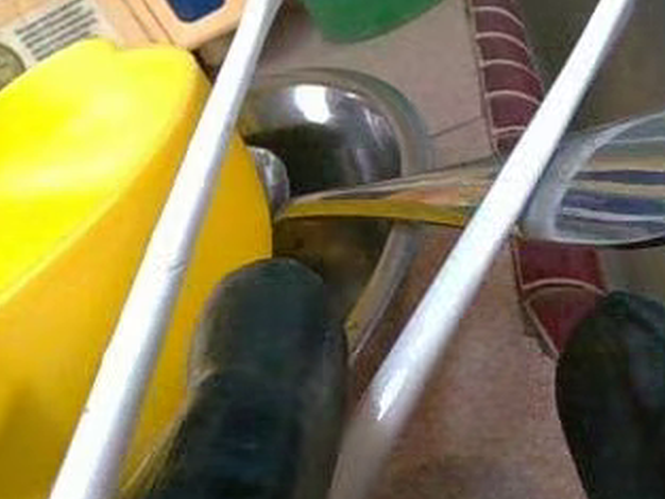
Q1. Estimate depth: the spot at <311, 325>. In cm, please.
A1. 9.1

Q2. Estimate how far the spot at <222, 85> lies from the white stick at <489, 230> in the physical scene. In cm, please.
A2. 4.9

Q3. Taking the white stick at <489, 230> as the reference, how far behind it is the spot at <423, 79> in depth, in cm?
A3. 13.7

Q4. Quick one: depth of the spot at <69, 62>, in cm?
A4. 20.4

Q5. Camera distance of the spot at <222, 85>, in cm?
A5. 13.6

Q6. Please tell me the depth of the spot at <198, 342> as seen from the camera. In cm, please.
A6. 9.2

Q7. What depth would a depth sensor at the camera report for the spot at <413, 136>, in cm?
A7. 16.9

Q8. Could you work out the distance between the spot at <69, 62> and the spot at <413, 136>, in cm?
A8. 8.6

